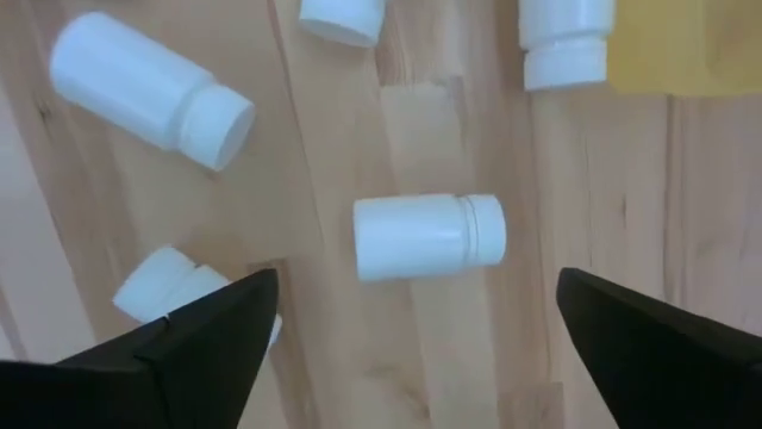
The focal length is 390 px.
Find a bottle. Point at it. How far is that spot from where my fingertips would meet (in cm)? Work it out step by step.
Where the fingertips would meet: at (420, 282), depth ≈ 10.9 cm
Bottle: at (117, 73), depth ≈ 15.0 cm
Forward = object depth − fingertip depth = 15.0 − 10.9 = 4.1 cm
Right of the fingertips ≈ -11.5 cm
Down from the fingertips ≈ -7.5 cm
Distance = √(forward² + right² + down²) = √(4.1² + (-11.5)² + (-7.5)²) = 14.3 cm
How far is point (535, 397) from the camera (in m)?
0.245
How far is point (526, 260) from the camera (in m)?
0.224
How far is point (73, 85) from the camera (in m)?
0.151
